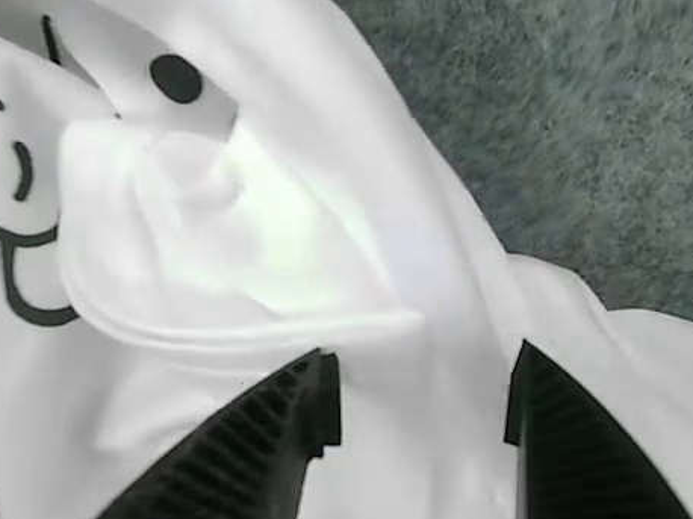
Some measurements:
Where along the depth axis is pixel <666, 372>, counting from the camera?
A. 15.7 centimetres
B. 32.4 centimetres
A
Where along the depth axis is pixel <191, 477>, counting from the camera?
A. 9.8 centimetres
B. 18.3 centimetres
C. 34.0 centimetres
A
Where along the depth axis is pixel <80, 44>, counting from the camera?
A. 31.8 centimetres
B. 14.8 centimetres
B
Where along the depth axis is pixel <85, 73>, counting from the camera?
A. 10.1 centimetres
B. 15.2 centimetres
B
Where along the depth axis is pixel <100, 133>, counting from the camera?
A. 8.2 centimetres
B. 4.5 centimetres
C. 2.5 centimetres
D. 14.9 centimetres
D
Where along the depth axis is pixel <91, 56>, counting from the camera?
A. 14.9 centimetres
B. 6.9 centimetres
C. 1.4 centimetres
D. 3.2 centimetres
A
